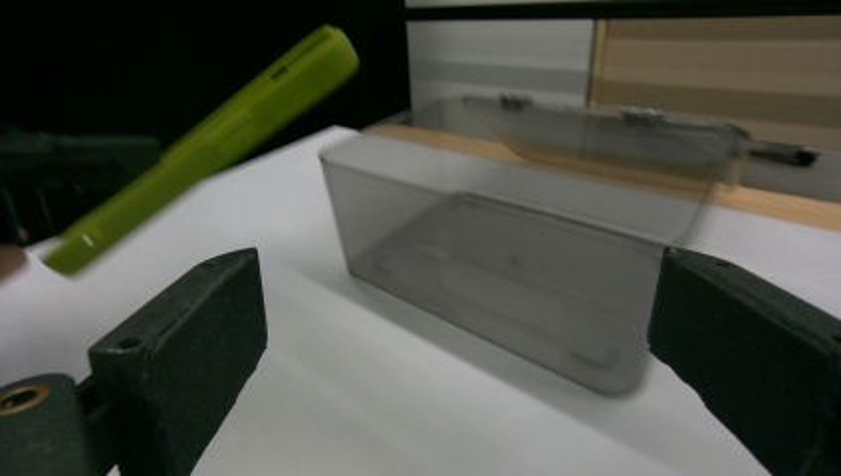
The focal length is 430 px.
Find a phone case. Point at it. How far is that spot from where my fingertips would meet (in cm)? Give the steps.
Where the fingertips would meet: pixel (453, 262), depth ≈ 11.2 cm
Phone case: pixel (213, 133), depth ≈ 15.5 cm
Forward = object depth - fingertip depth = 15.5 - 11.2 = 4.3 cm
Right of the fingertips ≈ -8.3 cm
Down from the fingertips ≈ -4.4 cm
Distance = √(forward² + right² + down²) = √(4.3² + (-8.3)² + (-4.4)²) = 10.3 cm
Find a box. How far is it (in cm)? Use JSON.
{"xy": [516, 268], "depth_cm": 22.1}
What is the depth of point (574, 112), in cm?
33.5
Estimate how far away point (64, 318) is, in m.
0.33
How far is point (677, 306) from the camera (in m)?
0.09
